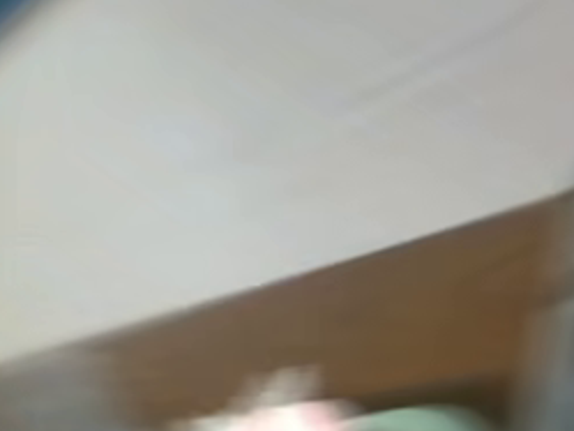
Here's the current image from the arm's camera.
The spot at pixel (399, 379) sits 51.2cm from the camera.
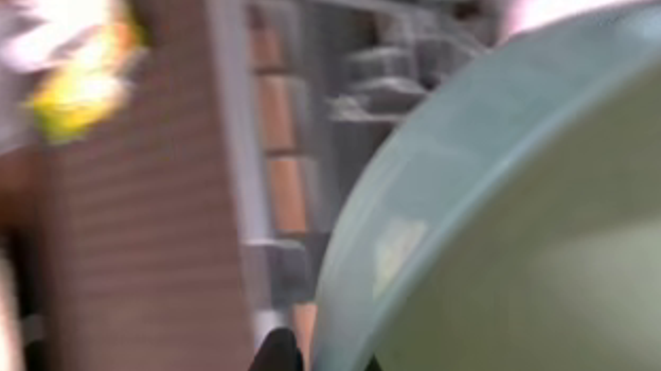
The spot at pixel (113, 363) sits 55.3cm from the camera.
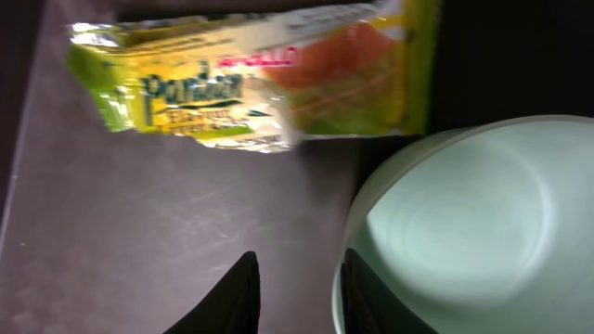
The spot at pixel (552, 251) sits 13.5cm from the camera.
